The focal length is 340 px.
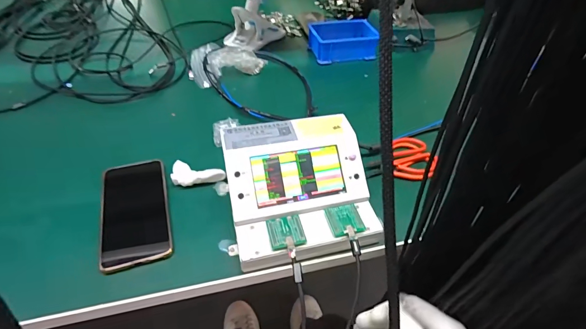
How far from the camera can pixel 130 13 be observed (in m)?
0.854

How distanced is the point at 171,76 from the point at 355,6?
0.522 metres

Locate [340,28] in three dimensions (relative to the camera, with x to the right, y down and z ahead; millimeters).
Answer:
(111, -315, 778)

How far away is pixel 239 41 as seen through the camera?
0.773 m

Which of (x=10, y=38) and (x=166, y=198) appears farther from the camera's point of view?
(x=10, y=38)

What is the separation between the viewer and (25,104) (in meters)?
0.590

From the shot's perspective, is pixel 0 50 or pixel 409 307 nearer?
pixel 409 307

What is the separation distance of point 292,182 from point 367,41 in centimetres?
45.9

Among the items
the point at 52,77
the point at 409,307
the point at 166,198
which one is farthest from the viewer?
the point at 52,77

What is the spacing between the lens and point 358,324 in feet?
1.155

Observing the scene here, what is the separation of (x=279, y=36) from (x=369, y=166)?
1.492 feet

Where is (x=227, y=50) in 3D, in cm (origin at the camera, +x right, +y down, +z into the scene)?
(-12.6, -22.3, 67.3)

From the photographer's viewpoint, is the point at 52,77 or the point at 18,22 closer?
the point at 52,77

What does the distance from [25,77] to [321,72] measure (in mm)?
552

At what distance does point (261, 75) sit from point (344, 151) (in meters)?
0.345

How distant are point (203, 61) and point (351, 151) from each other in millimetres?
395

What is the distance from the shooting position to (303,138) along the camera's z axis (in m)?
0.434

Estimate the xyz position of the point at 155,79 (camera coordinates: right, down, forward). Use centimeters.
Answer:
(-26.3, -16.3, 67.1)

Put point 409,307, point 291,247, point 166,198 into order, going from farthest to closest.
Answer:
point 166,198 > point 291,247 > point 409,307

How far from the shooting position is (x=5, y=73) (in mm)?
644

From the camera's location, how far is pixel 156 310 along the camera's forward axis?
62.40 inches

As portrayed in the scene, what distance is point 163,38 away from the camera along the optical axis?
0.778 m

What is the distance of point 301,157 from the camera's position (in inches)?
16.77
